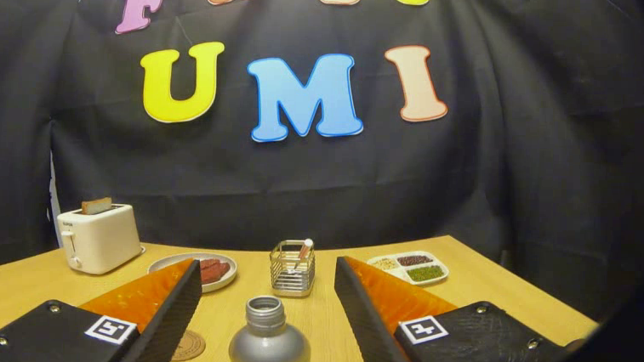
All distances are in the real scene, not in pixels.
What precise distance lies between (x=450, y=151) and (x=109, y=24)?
56.62 inches

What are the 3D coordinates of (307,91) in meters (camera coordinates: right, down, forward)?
(-0.037, -0.302, 0.783)

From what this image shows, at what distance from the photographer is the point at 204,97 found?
2.518 ft

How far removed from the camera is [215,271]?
473 mm

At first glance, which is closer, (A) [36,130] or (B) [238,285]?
(B) [238,285]

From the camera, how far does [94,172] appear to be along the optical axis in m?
0.76

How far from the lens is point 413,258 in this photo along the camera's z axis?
56.3cm

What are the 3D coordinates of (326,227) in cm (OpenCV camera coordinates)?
(1.5, 15.6, 80.8)

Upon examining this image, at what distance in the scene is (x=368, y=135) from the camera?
80.0 cm

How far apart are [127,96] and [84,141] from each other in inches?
10.82

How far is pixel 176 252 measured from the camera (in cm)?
61.6

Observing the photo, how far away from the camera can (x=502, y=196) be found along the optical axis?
0.82 m

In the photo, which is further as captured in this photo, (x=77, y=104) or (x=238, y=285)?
(x=77, y=104)

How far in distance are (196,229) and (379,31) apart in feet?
3.09

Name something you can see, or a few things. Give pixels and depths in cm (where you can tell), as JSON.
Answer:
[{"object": "cream toaster", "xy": [98, 238], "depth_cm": 44.6}, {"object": "pale wooden table", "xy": [488, 295]}, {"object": "bottle", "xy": [269, 354]}, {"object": "small wire holder", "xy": [293, 269]}, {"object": "white divided dish", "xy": [410, 268], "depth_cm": 51.9}, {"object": "plate", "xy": [219, 284], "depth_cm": 43.6}]

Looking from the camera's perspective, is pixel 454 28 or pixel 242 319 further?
pixel 454 28

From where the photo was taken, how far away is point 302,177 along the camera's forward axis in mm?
797

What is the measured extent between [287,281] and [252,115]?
552 millimetres
